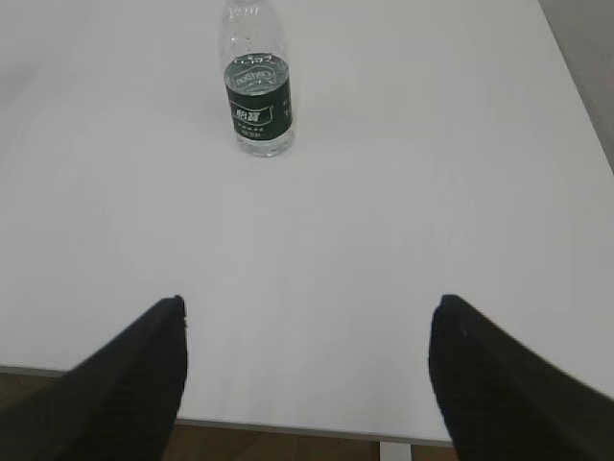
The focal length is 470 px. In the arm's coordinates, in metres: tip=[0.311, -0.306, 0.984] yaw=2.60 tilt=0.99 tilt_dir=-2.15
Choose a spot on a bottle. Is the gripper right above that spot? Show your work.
Bottle: pixel (252, 43)
Going straight down, the gripper lands at: (281, 437)
Offset right in the image ≈ -0.029 m
Offset up in the image ≈ 0.279 m
Image right, in the arm's axes = (cos(yaw), sin(yaw)) = (cos(2.60), sin(2.60)) = (-0.857, 0.516)
Image up, in the arm's axes = (-sin(yaw), cos(yaw)) = (-0.516, -0.857)
Move = offset right × image right + offset up × image up = -0.029 × (-0.857, 0.516) + 0.279 × (-0.516, -0.857) = (-0.119, -0.254) m
Goal = tip + move = (0.311, -0.306) + (-0.119, -0.254) = (0.192, -0.560) m
Distance to move = √((-0.119)² + (-0.254)²) = 0.280 m
Lined up (within 0.02 m)? 0.280 ≥ 0.02, so no
